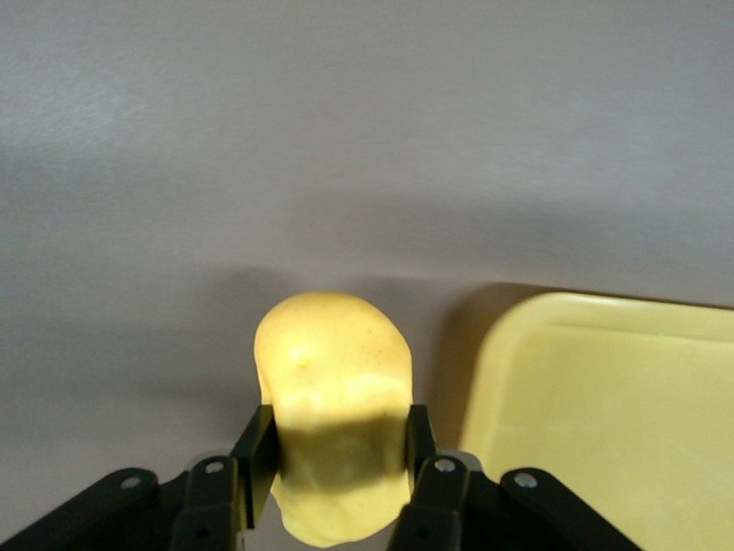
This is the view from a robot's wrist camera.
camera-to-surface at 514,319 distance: 20.9 cm
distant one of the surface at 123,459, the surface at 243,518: the surface at 123,459
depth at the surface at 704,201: 21.8 cm
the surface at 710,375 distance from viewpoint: 23.9 cm
